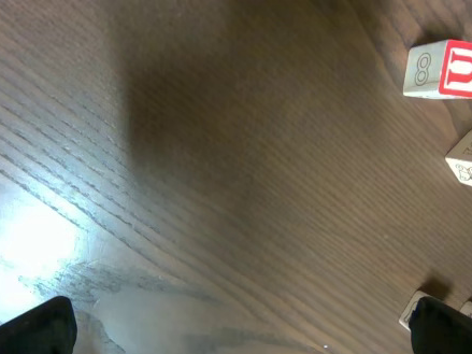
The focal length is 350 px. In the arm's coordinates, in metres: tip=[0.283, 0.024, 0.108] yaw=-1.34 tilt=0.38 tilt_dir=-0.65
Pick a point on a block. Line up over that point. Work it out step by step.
Block: pixel (446, 62)
Where the gripper would land: (179, 208)
Error right in the picture ≈ 0.150 m
Error up in the picture ≈ 0.085 m
Picture right, in the arm's axes = (cos(yaw), sin(yaw)) = (cos(-1.34), sin(-1.34)) = (0.229, -0.973)
Picture up, in the arm's axes = (-sin(yaw), cos(yaw)) = (0.973, 0.229)
Move = error right · picture right + error up · picture up = 0.150 · (0.229, -0.973) + 0.085 · (0.973, 0.229) = (0.117, -0.126) m
New position = tip + move = (0.283, 0.024) + (0.117, -0.126) = (0.400, -0.102) m
Length of the move = √(0.117² + (-0.126)²) = 0.172 m
Lined up before the move (within 0.02 m)? 0.172 ≥ 0.02, so no
